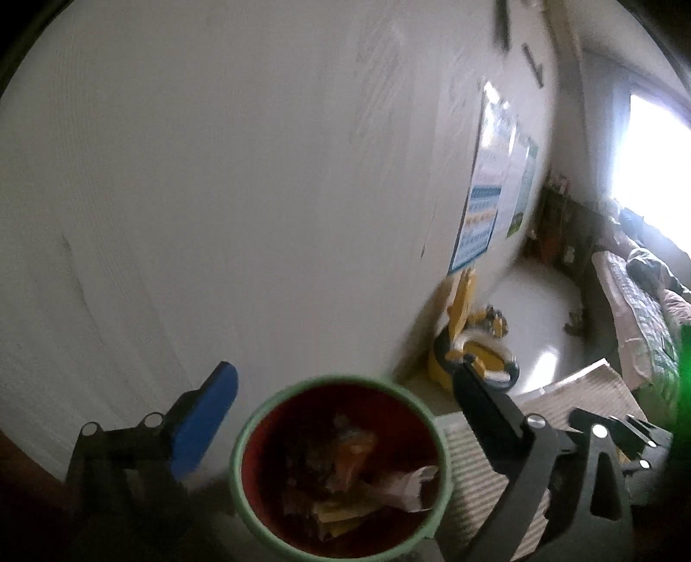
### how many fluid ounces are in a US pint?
There are 16 US fluid ounces in a US pint.

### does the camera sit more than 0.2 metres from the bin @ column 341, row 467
Yep

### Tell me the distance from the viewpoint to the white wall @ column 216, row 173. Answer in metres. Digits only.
0.21

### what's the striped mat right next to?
The round bin with crumpled trash.

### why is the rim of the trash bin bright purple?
It isn't purple, the rim is light green.

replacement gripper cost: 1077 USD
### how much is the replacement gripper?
The replacement gripper costs 1077 USD.

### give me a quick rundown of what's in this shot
A gripper's fingers sit either side of a round bin holding crumpled trash, next to a pale wall with posters, with a yellow ride-on style toy, a bed and a bright window further back.

